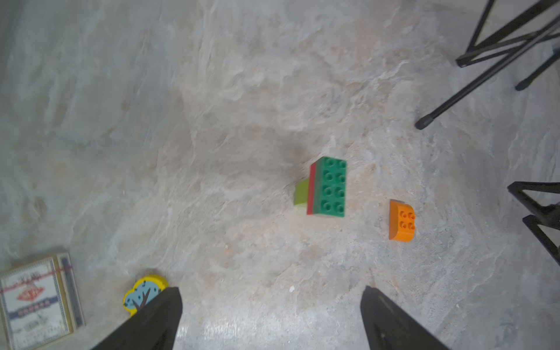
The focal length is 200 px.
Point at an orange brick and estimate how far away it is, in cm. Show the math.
Pixel: (401, 224)
Opposite edges: (390, 221), (414, 221)
Size in the image = 414 - 390 = 24 px
True size ~ 3.7 cm
Distance from the camera = focal length * true size / size in the image = 200 * 3.7 / 24 = 30.8 cm
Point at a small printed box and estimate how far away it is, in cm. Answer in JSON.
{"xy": [41, 309], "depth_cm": 20.9}
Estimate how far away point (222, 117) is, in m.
0.29
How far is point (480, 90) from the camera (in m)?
0.42
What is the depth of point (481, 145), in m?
0.40
